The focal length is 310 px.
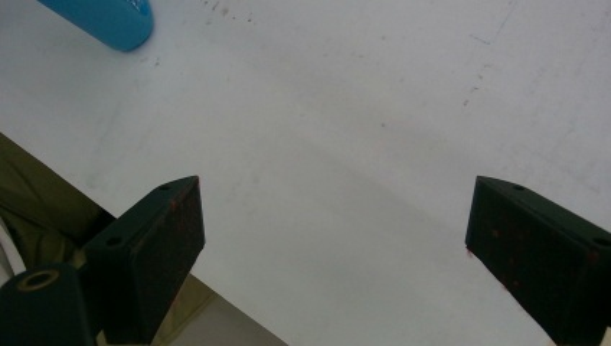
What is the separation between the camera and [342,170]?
22.8 cm

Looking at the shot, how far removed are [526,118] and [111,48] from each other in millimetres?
327

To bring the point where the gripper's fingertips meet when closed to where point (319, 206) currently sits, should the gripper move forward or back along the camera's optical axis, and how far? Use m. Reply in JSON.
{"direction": "forward", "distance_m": 0.116}

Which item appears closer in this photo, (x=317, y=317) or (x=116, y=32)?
(x=317, y=317)

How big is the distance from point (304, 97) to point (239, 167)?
2.89 inches

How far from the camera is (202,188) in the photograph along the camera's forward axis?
24.4 cm

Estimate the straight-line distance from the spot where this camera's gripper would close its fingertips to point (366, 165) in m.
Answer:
0.12

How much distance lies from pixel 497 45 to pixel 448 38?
34 millimetres

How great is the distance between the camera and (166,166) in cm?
25.1

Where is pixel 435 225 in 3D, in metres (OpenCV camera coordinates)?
(0.090, 0.036, 0.214)

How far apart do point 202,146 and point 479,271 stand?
0.22 metres

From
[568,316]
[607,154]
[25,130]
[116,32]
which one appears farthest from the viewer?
[25,130]

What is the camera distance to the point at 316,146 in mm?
233

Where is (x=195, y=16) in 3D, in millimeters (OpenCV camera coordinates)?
(-92, -131, 261)

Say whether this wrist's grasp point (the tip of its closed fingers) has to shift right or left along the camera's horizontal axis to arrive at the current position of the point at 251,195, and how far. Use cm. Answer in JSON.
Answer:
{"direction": "left", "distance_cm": 4.9}

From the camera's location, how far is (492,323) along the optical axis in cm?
20.2

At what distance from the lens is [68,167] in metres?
0.27

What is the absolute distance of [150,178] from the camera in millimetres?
252

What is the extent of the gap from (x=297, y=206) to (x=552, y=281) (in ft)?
0.57

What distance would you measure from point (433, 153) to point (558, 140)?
8.1 centimetres

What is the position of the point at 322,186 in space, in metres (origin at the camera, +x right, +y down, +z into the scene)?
(0.013, 0.010, 0.230)

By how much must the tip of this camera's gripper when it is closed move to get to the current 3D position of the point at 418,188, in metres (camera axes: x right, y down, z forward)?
(0.071, 0.004, 0.106)

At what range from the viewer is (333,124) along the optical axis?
0.23 meters

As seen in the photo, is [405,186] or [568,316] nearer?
[568,316]

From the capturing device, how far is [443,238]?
8.36 inches

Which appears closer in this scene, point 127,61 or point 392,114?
point 392,114

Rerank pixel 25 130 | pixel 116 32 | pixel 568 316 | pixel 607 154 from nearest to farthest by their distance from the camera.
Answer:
1. pixel 568 316
2. pixel 607 154
3. pixel 116 32
4. pixel 25 130
